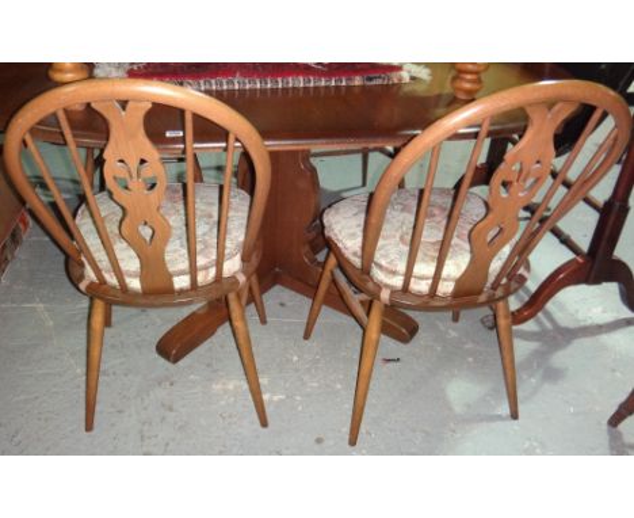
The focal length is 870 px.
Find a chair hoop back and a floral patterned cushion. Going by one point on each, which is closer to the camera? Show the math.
Chair hoop back: at (505, 181), depth ~ 172.3 cm
Floral patterned cushion: at (401, 233), depth ~ 191.7 cm
Comparison: 172.3 < 191.7
Closer to the camera: chair hoop back
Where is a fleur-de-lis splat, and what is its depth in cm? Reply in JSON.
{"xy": [514, 191], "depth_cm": 163.2}
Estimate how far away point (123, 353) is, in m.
2.28
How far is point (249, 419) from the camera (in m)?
2.11
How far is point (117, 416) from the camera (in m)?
2.10
